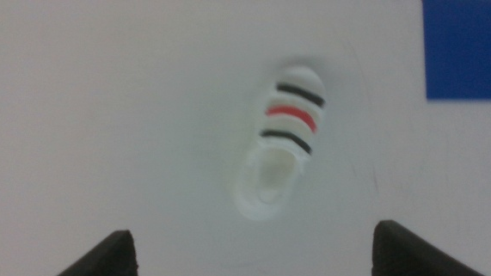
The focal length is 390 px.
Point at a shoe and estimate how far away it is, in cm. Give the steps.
Position in the image: (279, 141)
Edges: (256, 219), (306, 67)
Apparent span = sqrt((306 - 256)^2 + (219 - 67)^2) = 160 px
Actual span: about 13.3 cm
Depth = focal length * actual span / apparent span = 390 * 13.3 / 160 = 32.4 cm
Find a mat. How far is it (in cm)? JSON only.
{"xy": [473, 47], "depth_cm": 34.0}
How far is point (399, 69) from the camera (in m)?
0.333
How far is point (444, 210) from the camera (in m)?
0.333
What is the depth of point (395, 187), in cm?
33.0
